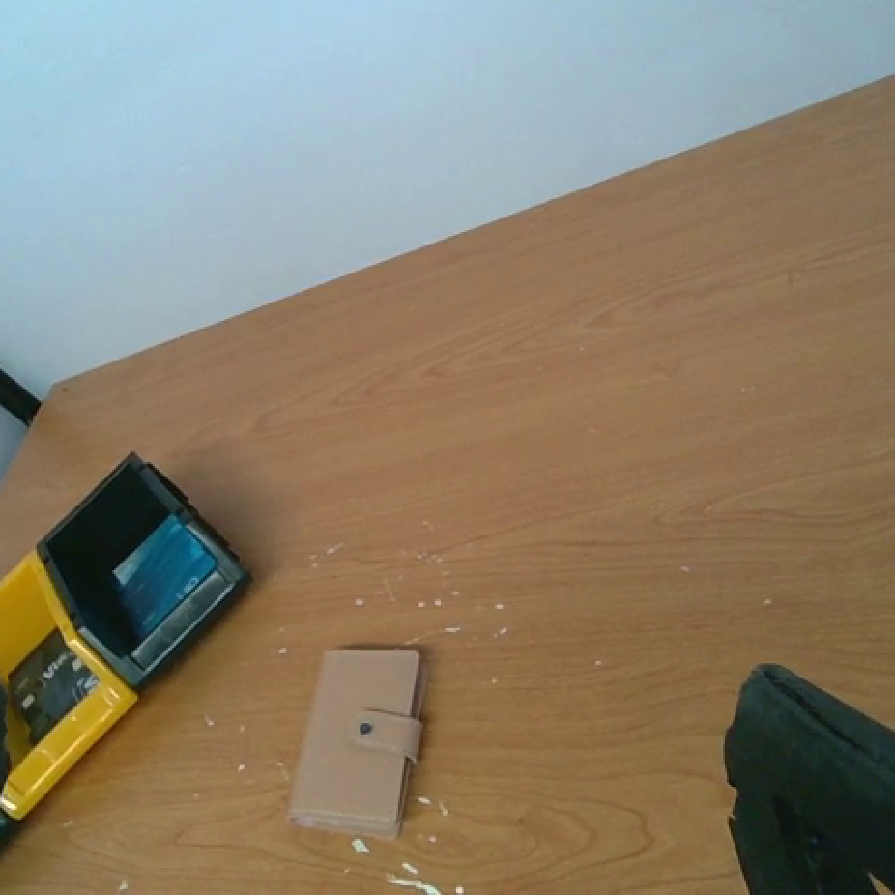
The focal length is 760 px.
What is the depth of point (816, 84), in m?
0.64
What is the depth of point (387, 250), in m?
0.82
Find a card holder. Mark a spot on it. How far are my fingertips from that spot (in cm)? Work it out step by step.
Where the fingertips would meet: at (374, 685), depth: about 9.6 cm
Card holder: at (360, 741), depth: about 45.5 cm
Forward = object depth - fingertip depth = 45.5 - 9.6 = 35.9 cm
Right of the fingertips: about -0.3 cm
Down from the fingertips: about 15.7 cm
Straight-line distance = sqrt(forward^2 + right^2 + down^2) = sqrt(35.9^2 + (-0.3)^2 + 15.7^2) = 39.2 cm
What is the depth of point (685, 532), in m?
0.46
